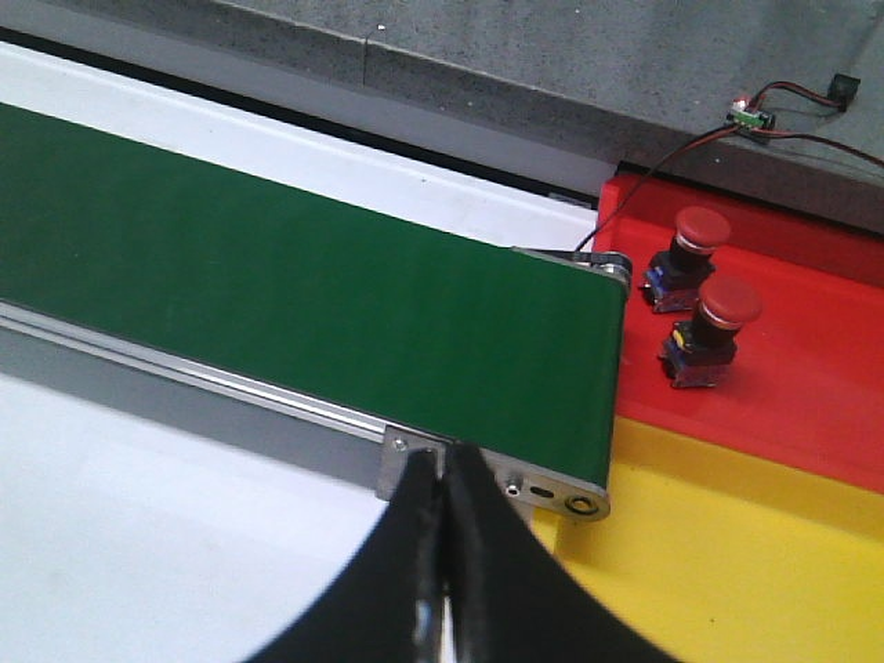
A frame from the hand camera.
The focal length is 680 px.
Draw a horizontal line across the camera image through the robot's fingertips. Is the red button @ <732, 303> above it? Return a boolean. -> True.
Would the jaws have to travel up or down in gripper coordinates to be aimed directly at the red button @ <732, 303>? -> Shift down.
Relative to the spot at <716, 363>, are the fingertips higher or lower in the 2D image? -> In the 2D image, the fingertips appear lower than the spot at <716, 363>.
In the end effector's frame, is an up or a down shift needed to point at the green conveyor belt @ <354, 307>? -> It's down.
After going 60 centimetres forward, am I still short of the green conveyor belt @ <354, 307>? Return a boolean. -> False
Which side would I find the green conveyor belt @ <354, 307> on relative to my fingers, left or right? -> Looks like left.
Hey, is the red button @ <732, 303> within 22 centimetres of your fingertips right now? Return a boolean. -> False
